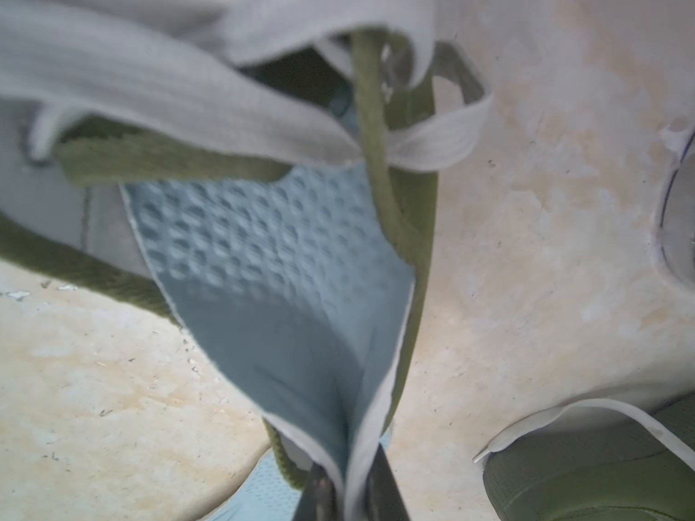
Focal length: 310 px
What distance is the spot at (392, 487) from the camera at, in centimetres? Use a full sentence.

The depth at the spot at (392, 487) is 7.1 centimetres.

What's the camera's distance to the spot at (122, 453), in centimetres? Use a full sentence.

Measured from the camera, the spot at (122, 453) is 20.0 centimetres away.

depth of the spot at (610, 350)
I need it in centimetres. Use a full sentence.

The spot at (610, 350) sits 21.3 centimetres from the camera.

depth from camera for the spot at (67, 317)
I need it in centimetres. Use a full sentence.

As far as I can tell, the spot at (67, 317) is 15.7 centimetres from the camera.

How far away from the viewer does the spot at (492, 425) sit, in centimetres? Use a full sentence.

In camera coordinates, the spot at (492, 425) has a depth of 23.3 centimetres.

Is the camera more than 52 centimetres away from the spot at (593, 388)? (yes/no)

no

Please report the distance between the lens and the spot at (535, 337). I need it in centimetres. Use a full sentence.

The camera sees the spot at (535, 337) at a depth of 20.0 centimetres.

